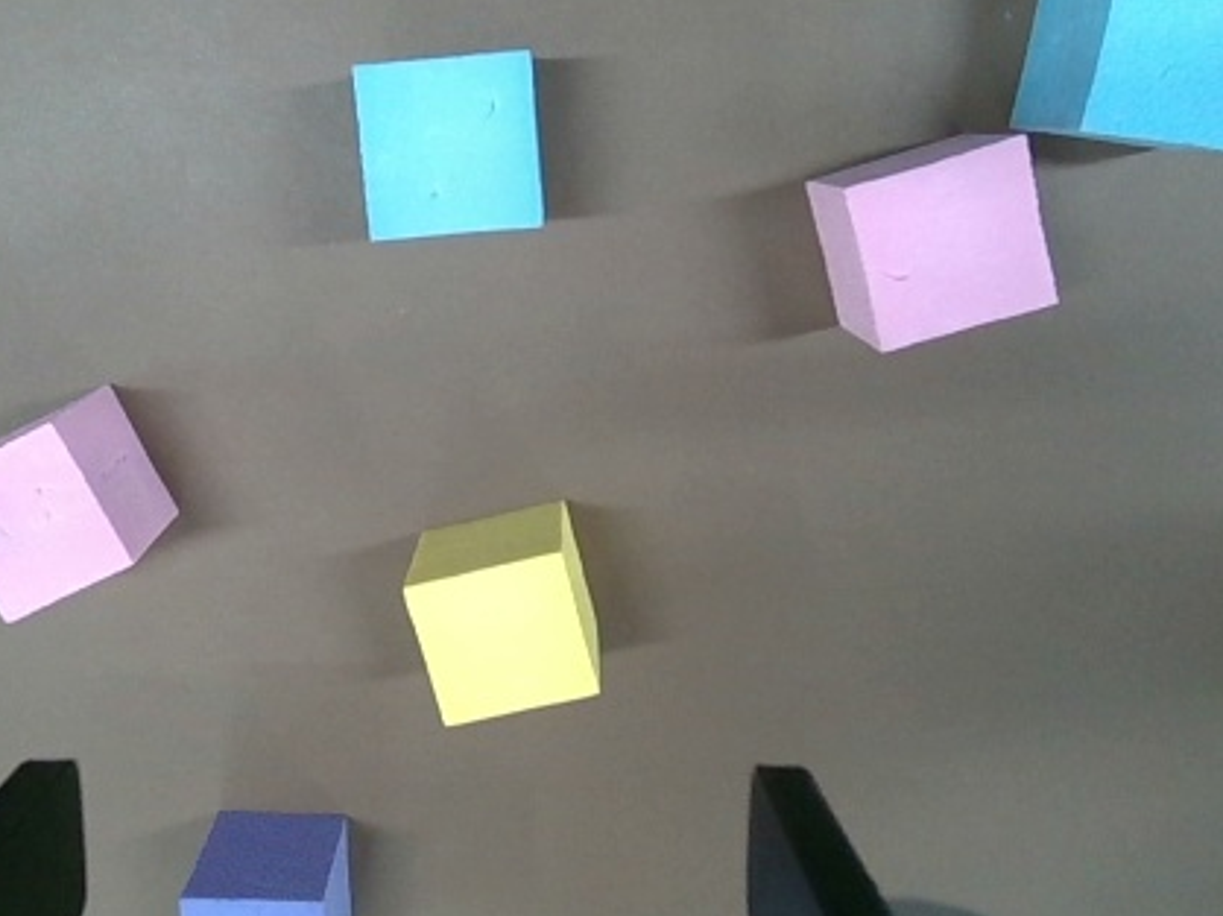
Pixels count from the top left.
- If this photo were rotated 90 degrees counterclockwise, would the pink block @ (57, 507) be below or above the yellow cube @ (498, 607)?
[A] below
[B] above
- A
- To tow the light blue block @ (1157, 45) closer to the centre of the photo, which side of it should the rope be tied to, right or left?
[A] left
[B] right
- A
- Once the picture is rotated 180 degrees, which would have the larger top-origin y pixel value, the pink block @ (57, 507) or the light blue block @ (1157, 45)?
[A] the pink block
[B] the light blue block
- B
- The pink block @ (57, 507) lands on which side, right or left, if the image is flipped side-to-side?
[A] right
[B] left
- A
